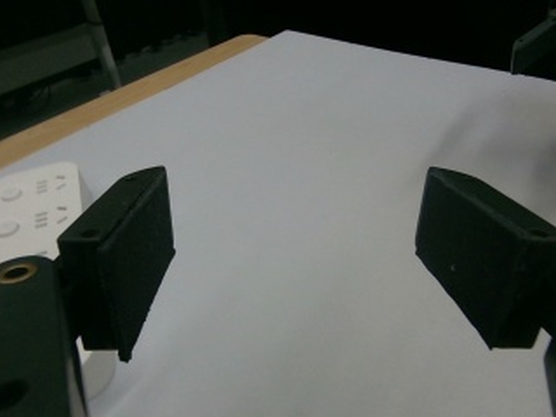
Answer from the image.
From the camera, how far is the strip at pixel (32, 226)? Roughly 26.3cm from the viewpoint.
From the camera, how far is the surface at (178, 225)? Roughly 30.6cm from the viewpoint.
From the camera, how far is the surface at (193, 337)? Roughly 23.1cm from the viewpoint.
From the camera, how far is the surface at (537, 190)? Roughly 32.4cm from the viewpoint.
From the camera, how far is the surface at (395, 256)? Roughly 27.5cm from the viewpoint.
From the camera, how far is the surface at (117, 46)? Roughly 196.3cm from the viewpoint.
